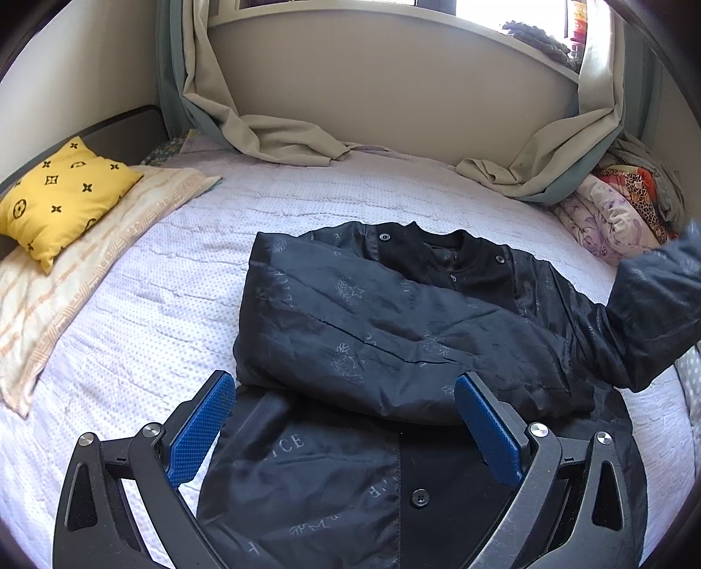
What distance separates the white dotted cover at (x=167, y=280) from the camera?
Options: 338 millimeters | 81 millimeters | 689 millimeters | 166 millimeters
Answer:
338 millimeters
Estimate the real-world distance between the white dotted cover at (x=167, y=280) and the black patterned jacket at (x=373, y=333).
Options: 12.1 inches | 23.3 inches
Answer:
12.1 inches
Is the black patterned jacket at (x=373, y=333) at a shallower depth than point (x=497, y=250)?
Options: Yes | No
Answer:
Yes
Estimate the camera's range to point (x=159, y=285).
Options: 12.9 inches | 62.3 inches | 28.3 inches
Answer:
12.9 inches
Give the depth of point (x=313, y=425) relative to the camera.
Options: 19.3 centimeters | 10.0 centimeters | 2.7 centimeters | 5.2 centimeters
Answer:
19.3 centimeters
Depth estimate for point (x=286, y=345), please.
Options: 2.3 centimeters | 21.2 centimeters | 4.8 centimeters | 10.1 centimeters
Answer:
21.2 centimeters
